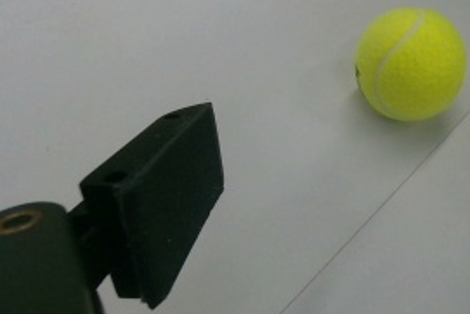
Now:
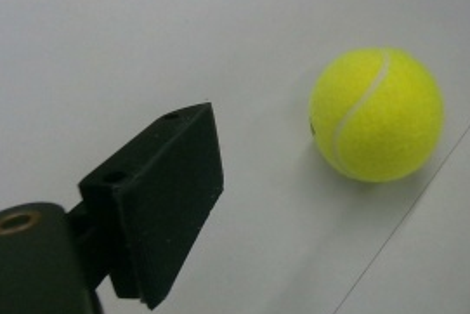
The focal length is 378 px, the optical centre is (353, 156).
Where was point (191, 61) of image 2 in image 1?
[255, 25]
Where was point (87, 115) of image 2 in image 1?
[173, 59]
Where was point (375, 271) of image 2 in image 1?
[403, 191]
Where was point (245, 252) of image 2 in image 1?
[297, 168]
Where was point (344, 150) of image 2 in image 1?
[383, 84]
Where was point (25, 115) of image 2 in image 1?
[126, 57]
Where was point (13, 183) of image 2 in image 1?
[118, 104]
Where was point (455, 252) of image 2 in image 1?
out of view
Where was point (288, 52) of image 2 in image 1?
[335, 23]
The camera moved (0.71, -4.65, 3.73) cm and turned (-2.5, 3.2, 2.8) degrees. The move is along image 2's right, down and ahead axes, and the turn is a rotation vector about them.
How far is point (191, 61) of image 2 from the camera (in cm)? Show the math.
Match in image 1: (255, 25)
Lens distortion: small
Corrected for the turn = (255, 25) rotated by (2.5, -3.2, -2.8) degrees = (223, 9)
Shift in y = 9 - 61 = -52 px
Pixels from centre = 9 - 156 = -147 px
Depth = (focal length · move down - pixels from centre · move ahead) / shift = (378 · (-4.65) - (-147) · 3.73) / (-52) = (-1757.7 - (-548.31)) / (-52) = -1209.39 / (-52) = 23.3 cm
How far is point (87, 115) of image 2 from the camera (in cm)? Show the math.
Match in image 1: (173, 59)
Lens distortion: small
Corrected for the turn = (173, 59) rotated by (2.5, -3.2, -2.8) degrees = (139, 48)
Shift in y = 48 - 115 = -67 px
Pixels from centre = 48 - 156 = -108 px
Depth = (focal length · move down - pixels from centre · move ahead) / shift = (378 · (-4.65) - (-108) · 3.73) / (-67) = (-1757.7 - (-402.84)) / (-67) = -1354.86 / (-67) = 20.2 cm
